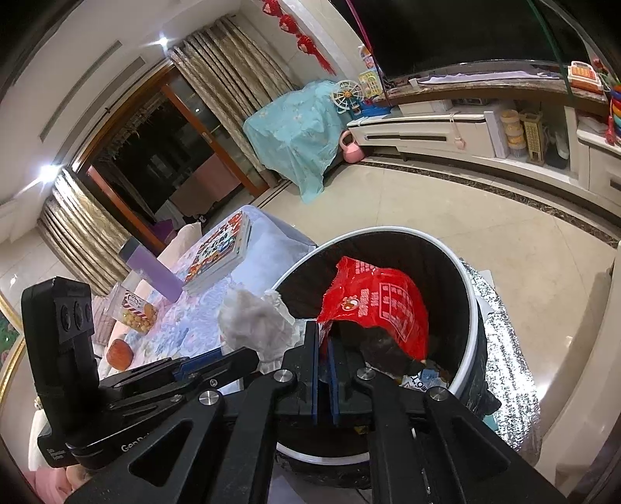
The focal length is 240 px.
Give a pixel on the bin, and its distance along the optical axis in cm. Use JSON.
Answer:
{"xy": [388, 230], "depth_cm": 20.2}

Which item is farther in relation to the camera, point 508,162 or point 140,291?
point 140,291

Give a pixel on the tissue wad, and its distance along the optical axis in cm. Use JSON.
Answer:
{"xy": [256, 322], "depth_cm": 15.2}

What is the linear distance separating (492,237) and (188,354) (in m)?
0.923

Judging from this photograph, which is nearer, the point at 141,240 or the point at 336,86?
the point at 336,86

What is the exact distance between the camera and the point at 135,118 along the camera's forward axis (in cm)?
204.0

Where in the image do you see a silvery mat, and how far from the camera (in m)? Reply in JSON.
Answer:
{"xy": [509, 349], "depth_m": 0.291}

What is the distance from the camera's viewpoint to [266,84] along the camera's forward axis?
79.97 inches

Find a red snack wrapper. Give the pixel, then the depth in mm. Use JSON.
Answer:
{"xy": [380, 306], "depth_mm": 98}

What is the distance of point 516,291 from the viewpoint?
19.92 inches

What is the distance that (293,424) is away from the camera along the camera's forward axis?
6.2 cm

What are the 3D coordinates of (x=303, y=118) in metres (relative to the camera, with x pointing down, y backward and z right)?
(-1.173, -1.633, -0.091)

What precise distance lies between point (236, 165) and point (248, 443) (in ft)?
9.442

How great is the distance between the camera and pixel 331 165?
1794 mm

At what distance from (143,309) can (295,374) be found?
642 millimetres

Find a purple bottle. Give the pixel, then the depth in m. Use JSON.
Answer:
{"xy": [151, 268], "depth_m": 0.467}

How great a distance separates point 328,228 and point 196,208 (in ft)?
9.951

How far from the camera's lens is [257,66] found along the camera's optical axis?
188.8 centimetres

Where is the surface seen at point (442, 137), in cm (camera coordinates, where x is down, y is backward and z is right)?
(-61.5, -90.5, 60.9)

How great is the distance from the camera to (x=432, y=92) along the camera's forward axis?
761 mm

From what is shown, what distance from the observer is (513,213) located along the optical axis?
2.134 ft

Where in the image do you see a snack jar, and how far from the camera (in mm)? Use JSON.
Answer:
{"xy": [136, 306], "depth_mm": 500}

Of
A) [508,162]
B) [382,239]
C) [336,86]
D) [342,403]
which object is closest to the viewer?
[342,403]
